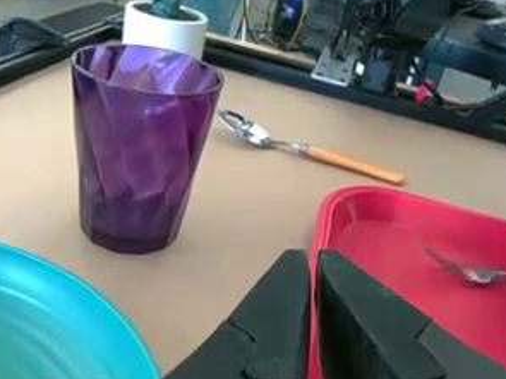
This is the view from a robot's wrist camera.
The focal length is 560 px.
Query: Sorting objects by depth in ascending order, with depth measured from the camera, which comes last, the orange-tan handle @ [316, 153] or the cup?
a. the orange-tan handle b. the cup
Result: a
Query: Copying the photo's arrangement of the orange-tan handle and the cup onto a shelf, which side would the orange-tan handle occupy, left or right?
a. left b. right
Result: b
Query: If someone said the orange-tan handle is to the right of the cup in this photo, would they be wrong?
a. no b. yes
Result: a
Query: Under the convention that brightness falls off with distance from the lens in a depth image, which object shows up more dimly, the orange-tan handle or the cup?
a. the cup b. the orange-tan handle
Result: b
